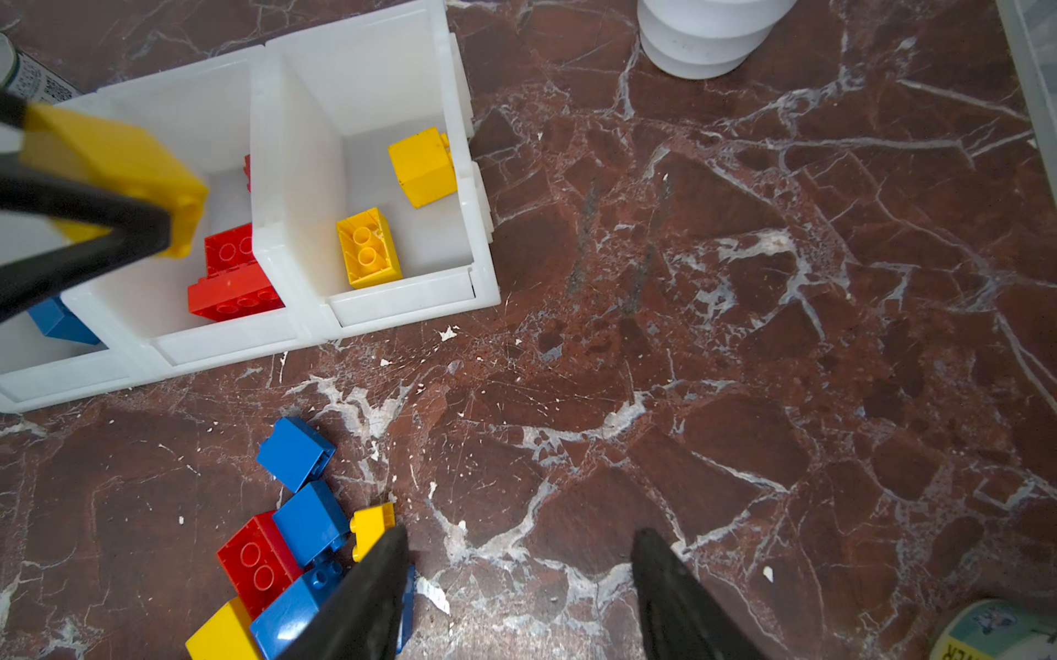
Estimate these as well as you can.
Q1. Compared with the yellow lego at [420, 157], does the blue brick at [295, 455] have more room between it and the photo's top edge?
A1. Yes

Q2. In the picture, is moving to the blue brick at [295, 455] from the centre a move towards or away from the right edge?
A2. Away from

